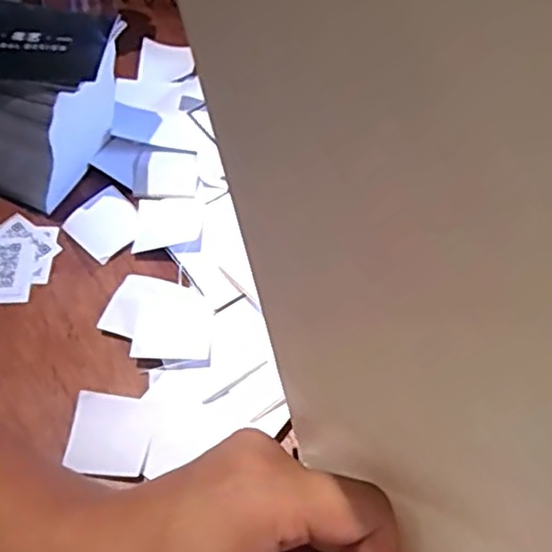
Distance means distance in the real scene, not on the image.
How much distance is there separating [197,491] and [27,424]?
16.9 centimetres

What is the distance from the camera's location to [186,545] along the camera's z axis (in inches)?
9.17

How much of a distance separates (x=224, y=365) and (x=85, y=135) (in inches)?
7.12

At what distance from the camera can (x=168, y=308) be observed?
0.412 m

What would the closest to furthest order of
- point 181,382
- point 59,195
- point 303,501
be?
point 303,501 < point 181,382 < point 59,195

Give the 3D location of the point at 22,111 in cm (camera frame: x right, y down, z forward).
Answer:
(-15.1, -9.8, 40.6)

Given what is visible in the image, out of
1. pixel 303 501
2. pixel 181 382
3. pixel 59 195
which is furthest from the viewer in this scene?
pixel 59 195

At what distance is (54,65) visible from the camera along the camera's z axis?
406mm

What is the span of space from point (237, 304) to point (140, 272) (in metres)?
0.067

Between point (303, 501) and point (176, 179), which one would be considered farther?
point (176, 179)

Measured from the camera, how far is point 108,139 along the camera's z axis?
477 mm

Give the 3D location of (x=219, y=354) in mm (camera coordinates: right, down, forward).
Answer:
(-33, 45, 394)

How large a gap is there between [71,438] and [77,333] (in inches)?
2.53

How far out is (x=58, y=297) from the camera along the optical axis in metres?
0.421

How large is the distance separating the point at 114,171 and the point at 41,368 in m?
0.151

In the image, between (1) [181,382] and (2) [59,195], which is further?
(2) [59,195]

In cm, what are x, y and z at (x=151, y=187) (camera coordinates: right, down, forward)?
(-8.5, -6.0, 46.7)

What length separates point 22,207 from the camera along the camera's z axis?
45.6 cm

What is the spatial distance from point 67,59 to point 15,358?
0.180 m

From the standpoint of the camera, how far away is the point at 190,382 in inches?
15.28

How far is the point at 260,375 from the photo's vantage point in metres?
0.386

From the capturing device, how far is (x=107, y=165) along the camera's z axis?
481mm
